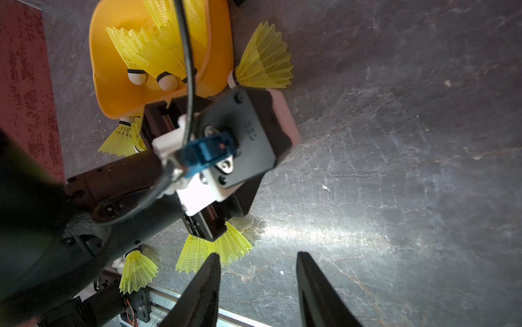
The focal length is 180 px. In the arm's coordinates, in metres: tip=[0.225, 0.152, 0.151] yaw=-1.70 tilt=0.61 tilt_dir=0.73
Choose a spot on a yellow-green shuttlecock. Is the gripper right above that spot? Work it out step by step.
Yellow-green shuttlecock: pixel (231, 245)
Going straight down, the gripper lands at: (314, 197)
Offset right in the image ~ -0.094 m
Offset up in the image ~ -0.063 m
Image right, in the arm's axes = (cos(yaw), sin(yaw)) = (cos(-1.70), sin(-1.70)) = (-0.129, -0.992)
Image up, in the arm's axes = (-sin(yaw), cos(yaw)) = (0.992, -0.129)
Move = offset right * image right + offset up * image up = -0.094 * (-0.129, -0.992) + (-0.063) * (0.992, -0.129) = (-0.050, 0.101) m
Target = tip + move = (0.225, 0.152) + (-0.050, 0.101) = (0.175, 0.253) m
Distance to move = sqrt((-0.050)**2 + 0.101**2) = 0.113 m
Lined up (within 0.02 m)? 0.113 >= 0.02, so no
